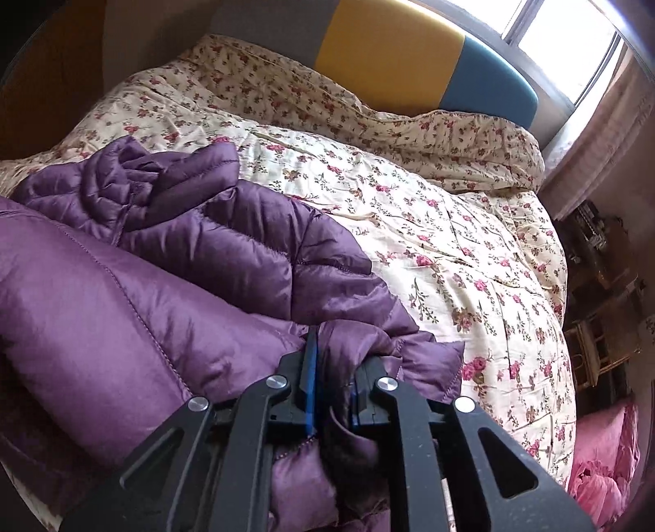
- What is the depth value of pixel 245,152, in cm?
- Maybe 33.2cm.
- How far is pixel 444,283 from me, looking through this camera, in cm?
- The camera is 24.0cm from pixel 444,283.
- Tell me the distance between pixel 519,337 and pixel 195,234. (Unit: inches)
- About 14.6in.
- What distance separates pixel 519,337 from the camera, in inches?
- 9.8in from the camera.
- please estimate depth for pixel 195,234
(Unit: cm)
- Maybe 15.8cm.
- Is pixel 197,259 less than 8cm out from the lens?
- no
